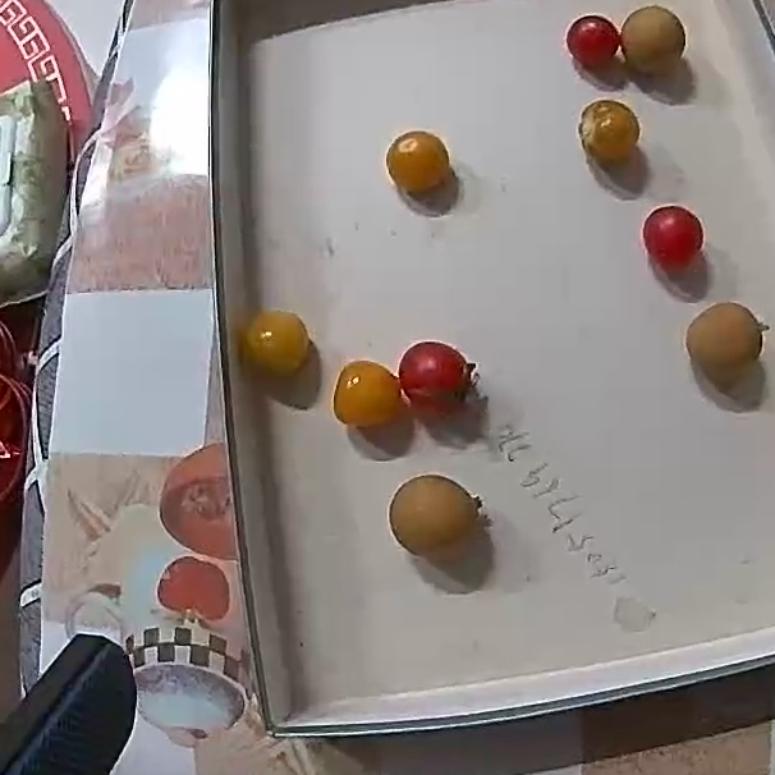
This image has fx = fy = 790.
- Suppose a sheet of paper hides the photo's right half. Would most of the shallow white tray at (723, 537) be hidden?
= yes
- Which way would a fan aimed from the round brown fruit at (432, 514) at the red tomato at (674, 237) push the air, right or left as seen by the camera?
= right
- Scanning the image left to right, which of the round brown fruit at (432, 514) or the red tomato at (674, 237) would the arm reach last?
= the red tomato
